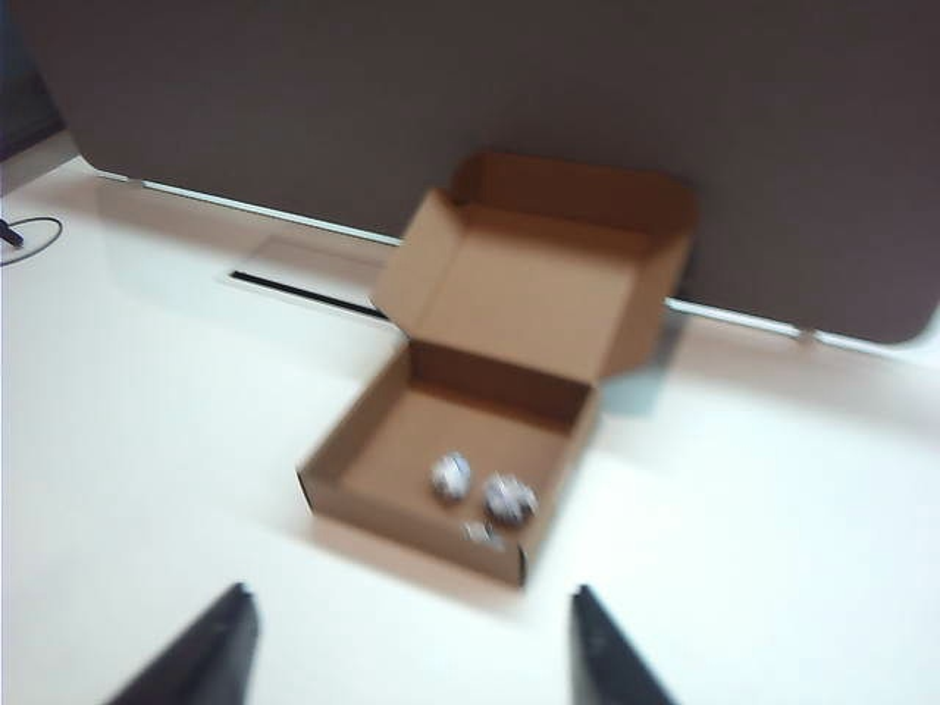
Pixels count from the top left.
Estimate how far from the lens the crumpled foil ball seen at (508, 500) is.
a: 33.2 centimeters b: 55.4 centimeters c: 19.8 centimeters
b: 55.4 centimeters
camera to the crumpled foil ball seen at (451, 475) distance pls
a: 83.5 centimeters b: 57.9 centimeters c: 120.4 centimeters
b: 57.9 centimeters
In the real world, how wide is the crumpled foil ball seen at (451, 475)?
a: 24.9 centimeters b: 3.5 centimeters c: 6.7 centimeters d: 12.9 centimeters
b: 3.5 centimeters
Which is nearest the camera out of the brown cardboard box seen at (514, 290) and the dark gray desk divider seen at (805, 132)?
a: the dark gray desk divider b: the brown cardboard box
a: the dark gray desk divider
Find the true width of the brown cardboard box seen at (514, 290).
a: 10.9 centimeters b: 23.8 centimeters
b: 23.8 centimeters
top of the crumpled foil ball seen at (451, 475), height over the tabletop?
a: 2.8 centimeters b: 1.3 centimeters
a: 2.8 centimeters
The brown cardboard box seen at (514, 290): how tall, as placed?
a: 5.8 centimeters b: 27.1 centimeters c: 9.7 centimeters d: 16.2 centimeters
d: 16.2 centimeters
